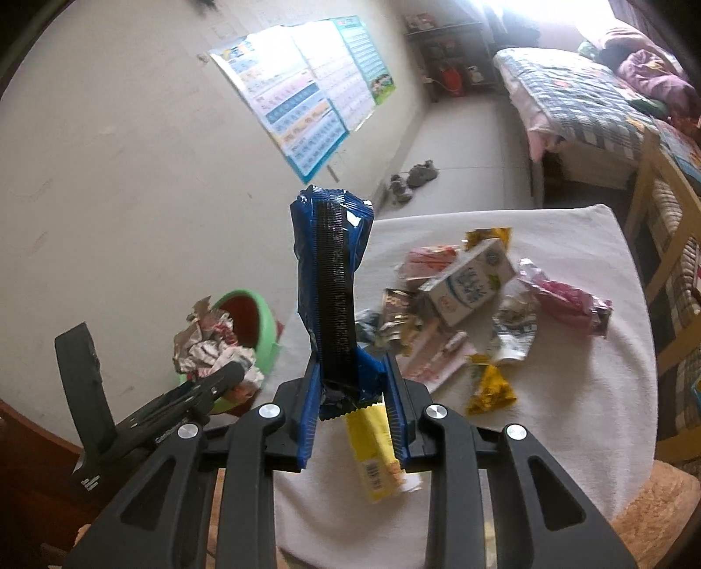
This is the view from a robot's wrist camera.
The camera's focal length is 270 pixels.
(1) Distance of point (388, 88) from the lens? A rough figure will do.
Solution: I'd say 126 cm.
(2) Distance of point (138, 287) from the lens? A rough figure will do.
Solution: I'd say 46 cm.
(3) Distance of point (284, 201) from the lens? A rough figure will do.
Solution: I'd say 79 cm.
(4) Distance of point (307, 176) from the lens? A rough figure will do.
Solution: I'd say 86 cm.
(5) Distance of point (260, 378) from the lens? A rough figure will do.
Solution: I'd say 22 cm.
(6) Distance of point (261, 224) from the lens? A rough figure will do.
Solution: I'd say 73 cm.
